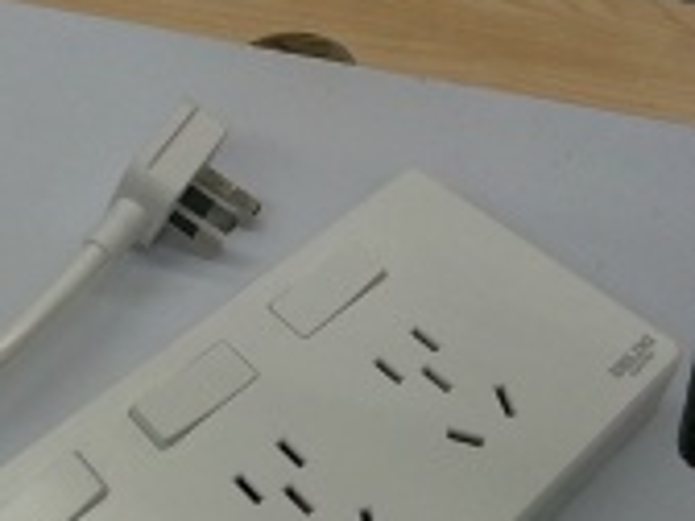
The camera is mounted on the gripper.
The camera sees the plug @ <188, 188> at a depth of 252 millimetres.
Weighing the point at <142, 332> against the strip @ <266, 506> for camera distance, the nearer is the strip @ <266, 506>.
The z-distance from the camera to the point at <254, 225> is 275 millimetres.
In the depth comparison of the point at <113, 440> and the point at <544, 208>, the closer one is the point at <113, 440>.
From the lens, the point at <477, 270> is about 235 millimetres away.
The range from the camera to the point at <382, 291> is 230 millimetres.
